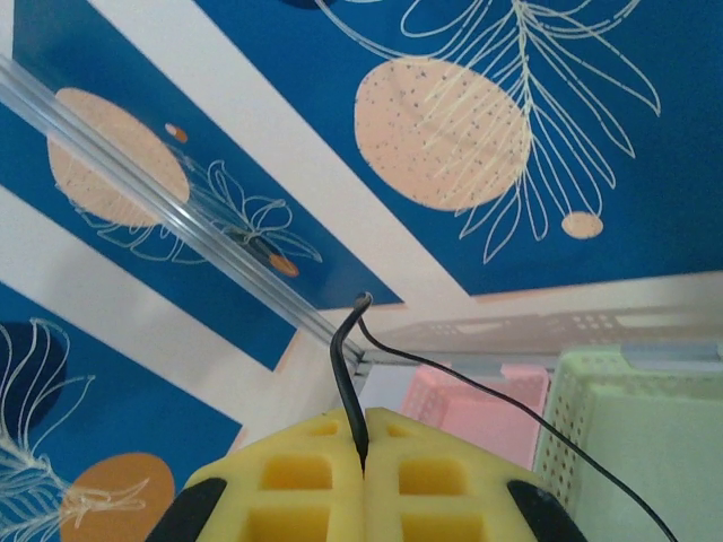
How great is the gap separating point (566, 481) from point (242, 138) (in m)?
0.527

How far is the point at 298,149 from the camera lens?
505 mm

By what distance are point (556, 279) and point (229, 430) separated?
59.9cm

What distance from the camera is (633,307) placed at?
475mm

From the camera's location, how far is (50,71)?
600 mm

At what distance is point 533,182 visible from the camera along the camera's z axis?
397 mm

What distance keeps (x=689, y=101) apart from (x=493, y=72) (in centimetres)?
13.0

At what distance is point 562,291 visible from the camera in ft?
1.656

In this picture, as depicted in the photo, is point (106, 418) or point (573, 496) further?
point (106, 418)

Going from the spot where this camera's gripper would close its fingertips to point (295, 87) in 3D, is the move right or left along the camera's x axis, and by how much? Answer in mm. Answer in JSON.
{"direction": "left", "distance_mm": 63}

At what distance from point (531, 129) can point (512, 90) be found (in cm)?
3.7

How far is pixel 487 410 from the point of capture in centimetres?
61.0

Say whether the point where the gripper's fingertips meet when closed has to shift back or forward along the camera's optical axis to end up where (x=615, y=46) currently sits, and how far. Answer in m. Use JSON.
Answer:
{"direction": "forward", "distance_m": 0.188}

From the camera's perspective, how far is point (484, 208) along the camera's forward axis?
452 millimetres

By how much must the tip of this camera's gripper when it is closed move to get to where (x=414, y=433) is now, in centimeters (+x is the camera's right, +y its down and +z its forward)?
(0.8, -0.5, -1.4)

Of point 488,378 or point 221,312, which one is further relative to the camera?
point 221,312

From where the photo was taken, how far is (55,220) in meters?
0.659

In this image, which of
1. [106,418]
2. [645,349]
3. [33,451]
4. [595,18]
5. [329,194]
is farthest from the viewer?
[106,418]

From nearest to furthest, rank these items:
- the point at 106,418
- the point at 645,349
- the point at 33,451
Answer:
the point at 645,349, the point at 33,451, the point at 106,418

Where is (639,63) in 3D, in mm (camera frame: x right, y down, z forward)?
(181, -134, 284)

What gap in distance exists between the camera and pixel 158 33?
45.0 centimetres

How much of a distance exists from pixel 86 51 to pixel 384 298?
1.685 feet

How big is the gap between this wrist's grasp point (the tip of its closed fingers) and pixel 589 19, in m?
0.301

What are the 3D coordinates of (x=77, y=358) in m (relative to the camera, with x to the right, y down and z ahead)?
(-0.419, 0.130, 0.653)

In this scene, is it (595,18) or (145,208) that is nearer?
(595,18)

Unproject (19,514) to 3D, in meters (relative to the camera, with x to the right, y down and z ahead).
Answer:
(-0.454, 0.326, 0.590)

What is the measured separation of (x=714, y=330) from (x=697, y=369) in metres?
0.064
